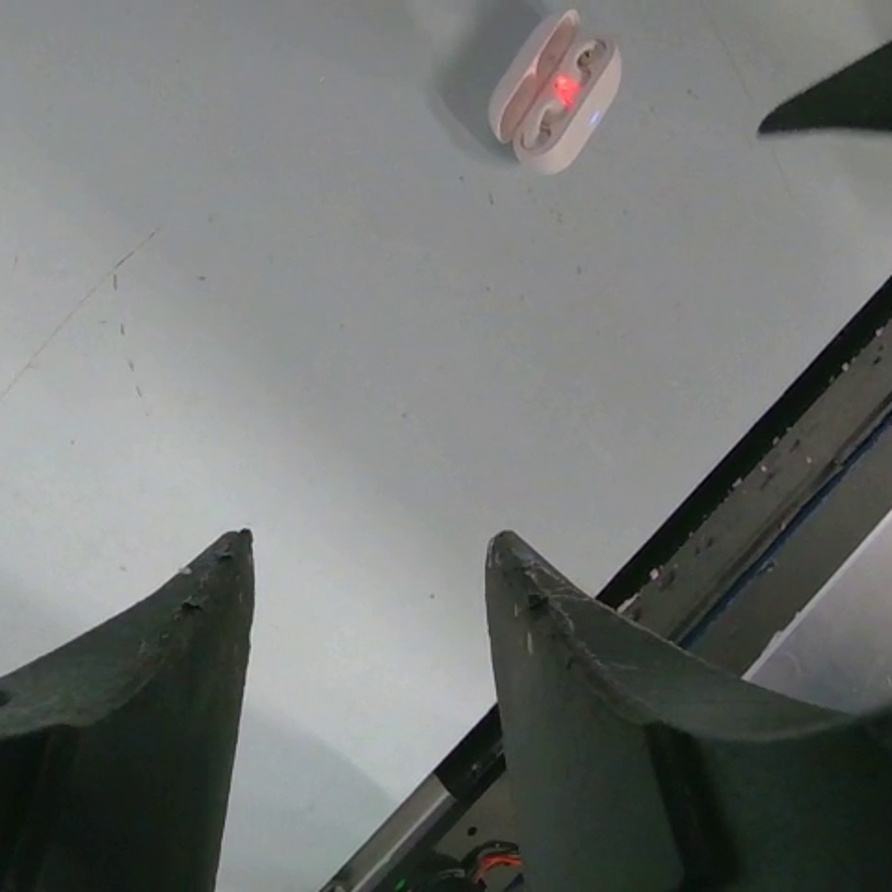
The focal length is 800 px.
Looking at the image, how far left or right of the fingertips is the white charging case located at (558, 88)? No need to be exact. 0.08 m right
